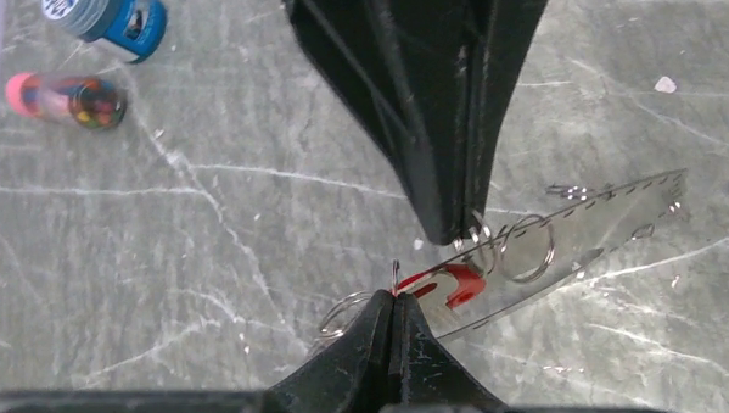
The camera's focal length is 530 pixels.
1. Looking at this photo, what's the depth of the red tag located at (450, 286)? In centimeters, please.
16.7 cm
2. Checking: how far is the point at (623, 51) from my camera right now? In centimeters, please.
27.7 cm
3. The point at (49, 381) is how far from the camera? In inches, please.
18.5 in
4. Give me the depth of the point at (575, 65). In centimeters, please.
29.0 cm
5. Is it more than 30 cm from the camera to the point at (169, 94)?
yes
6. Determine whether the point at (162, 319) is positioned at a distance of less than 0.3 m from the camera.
no
